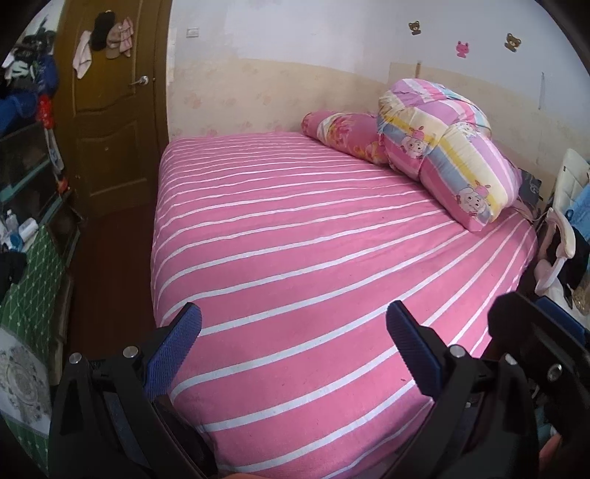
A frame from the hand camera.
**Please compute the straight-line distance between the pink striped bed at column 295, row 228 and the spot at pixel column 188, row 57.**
145.6 cm or so.

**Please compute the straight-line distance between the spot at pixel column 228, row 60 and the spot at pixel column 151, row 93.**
56.0 cm or so.

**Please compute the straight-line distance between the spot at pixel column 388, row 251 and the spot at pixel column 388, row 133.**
50.7 cm or so.

